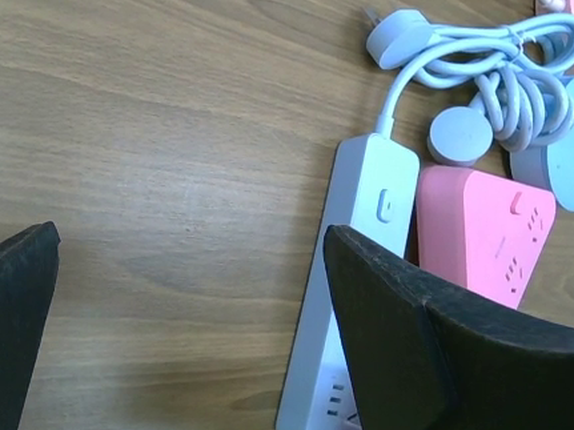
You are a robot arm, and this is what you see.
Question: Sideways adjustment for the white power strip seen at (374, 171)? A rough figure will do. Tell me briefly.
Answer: Probably 10 centimetres to the right.

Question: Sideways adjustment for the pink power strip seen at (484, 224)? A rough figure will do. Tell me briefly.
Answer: Probably 17 centimetres to the right.

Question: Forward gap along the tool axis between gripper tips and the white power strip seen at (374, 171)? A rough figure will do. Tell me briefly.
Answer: 10 centimetres more.

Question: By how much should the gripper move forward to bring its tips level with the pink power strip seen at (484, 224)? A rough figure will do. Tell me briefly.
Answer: 9 centimetres forward.

